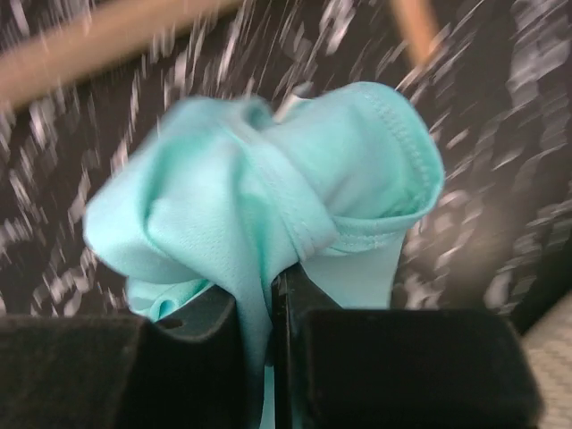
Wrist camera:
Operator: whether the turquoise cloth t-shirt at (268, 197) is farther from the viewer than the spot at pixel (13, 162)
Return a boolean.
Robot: false
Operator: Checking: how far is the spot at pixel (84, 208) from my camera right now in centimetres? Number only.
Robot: 38.0
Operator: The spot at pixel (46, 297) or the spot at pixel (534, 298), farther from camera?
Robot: spot at pixel (46, 297)
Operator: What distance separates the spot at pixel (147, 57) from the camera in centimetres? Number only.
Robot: 37.0
